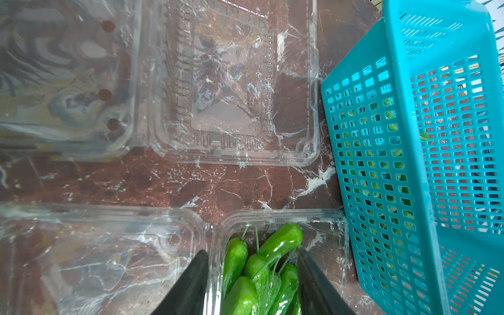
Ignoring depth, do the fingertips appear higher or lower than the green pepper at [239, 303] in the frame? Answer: In the frame, the fingertips appear higher than the green pepper at [239, 303].
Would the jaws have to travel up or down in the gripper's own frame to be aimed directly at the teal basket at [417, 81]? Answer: In the gripper's own frame, the vertical direction toward the teal basket at [417, 81] is up.
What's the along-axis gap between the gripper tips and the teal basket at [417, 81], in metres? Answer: In the pointing direction, the distance still to close between the jaws and the teal basket at [417, 81] is 0.25m.
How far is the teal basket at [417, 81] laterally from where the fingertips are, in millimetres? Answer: The TCP must translate sideways to align with the teal basket at [417, 81], by 279mm right.
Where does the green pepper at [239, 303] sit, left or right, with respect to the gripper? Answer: To grasp the green pepper at [239, 303], the jaws have to slide left.
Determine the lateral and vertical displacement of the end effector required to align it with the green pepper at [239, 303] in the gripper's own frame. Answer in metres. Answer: The in-plane displacement from the gripper axis to the green pepper at [239, 303] amounts to 0.01m left and 0.08m down.
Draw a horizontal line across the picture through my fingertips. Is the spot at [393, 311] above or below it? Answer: The spot at [393, 311] appears below the fingertips in the picture.
